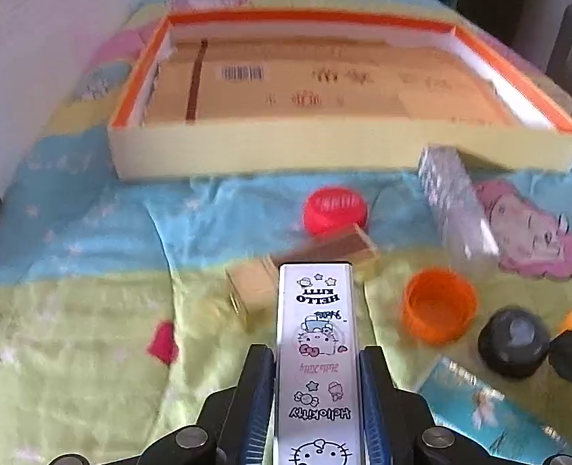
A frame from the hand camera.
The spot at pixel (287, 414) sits 0.106 m from the camera.
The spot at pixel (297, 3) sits 0.516 m from the camera.
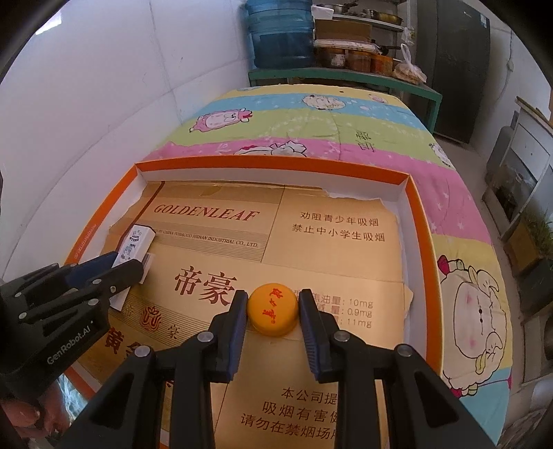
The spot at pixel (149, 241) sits 0.163 m from the camera.
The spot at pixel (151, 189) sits 0.223 m from the camera.
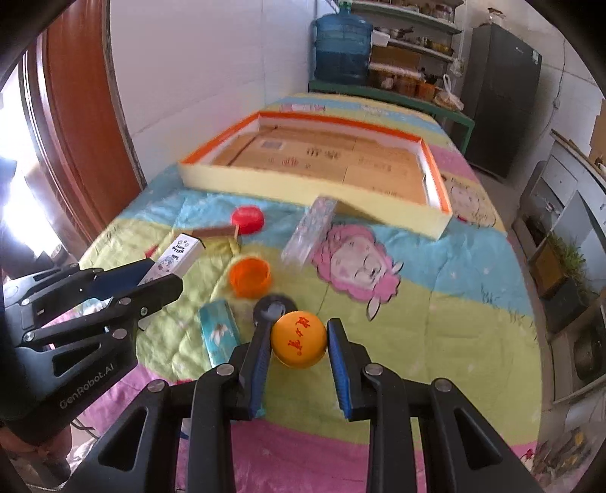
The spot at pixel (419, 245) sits 0.199 m from the camera.
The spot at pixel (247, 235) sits 0.203 m from the camera.
